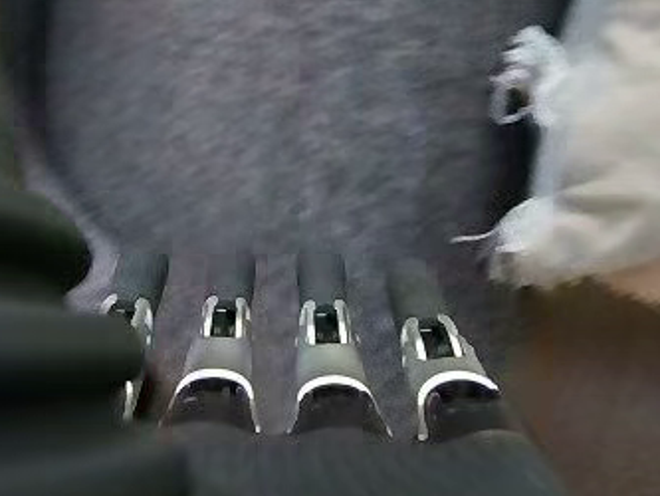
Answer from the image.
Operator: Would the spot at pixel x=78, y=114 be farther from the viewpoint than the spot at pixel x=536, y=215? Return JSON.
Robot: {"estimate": true}
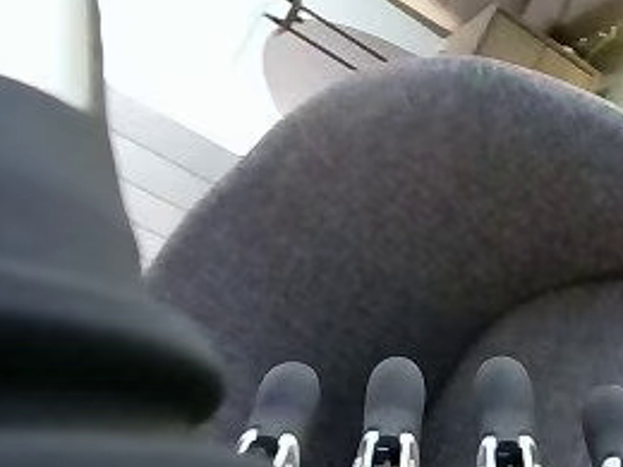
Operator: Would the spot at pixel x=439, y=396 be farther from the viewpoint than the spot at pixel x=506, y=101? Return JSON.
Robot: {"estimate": true}
